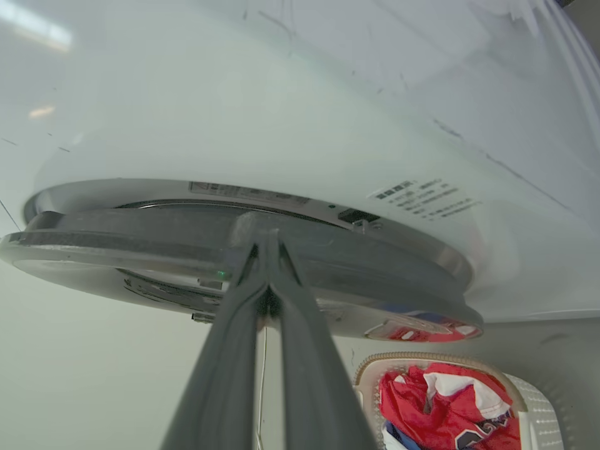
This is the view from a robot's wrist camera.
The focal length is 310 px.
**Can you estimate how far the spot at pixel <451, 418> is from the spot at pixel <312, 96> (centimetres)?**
60.6

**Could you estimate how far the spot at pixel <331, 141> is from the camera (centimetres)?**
13.4

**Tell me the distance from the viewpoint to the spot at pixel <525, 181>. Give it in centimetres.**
16.5

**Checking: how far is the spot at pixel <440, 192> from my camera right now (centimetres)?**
16.8

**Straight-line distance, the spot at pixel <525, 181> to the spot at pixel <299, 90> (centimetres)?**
12.8

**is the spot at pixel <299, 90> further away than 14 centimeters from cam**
No

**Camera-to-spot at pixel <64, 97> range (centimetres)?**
11.1

